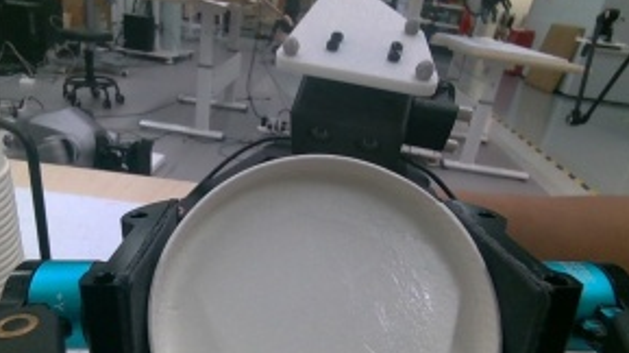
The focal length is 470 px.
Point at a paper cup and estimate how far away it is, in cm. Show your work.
Location: (327, 240)
Edges: (149, 323), (499, 323)
Size in the image = 499 - 149 = 350 px
Real size: about 6.0 cm
Depth = focal length * real size / size in the image = 470 * 6.0 / 350 = 8.1 cm
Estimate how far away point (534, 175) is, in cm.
272.1
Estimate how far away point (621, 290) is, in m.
0.078
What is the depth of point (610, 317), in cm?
7.2
